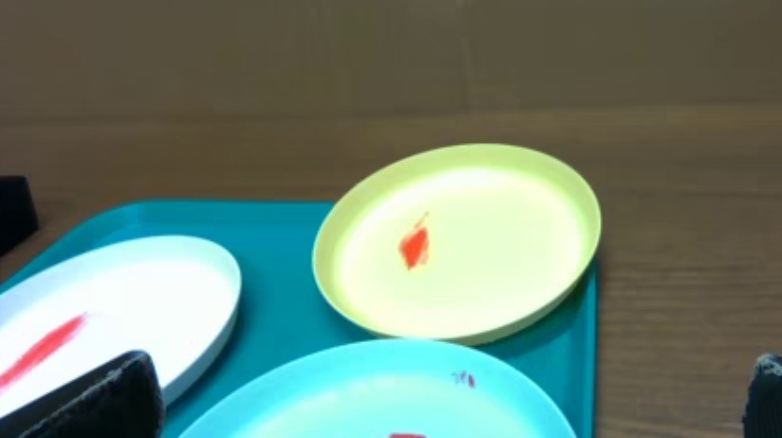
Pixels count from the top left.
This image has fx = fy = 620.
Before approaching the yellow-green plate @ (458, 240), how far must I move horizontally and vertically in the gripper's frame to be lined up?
right by 0.4 centimeters / down by 14.8 centimeters
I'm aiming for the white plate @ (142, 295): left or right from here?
left
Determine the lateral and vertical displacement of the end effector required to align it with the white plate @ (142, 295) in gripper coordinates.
left by 21.4 centimeters / down by 18.7 centimeters
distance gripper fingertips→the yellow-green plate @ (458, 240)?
32.0 centimeters
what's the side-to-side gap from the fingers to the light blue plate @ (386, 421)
left by 3.1 centimeters
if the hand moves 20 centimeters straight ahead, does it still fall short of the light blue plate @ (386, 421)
nope
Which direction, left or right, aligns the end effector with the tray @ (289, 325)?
left
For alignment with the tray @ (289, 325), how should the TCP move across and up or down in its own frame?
left by 9.9 centimeters / down by 17.4 centimeters
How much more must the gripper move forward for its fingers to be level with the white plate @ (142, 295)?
27.2 centimeters
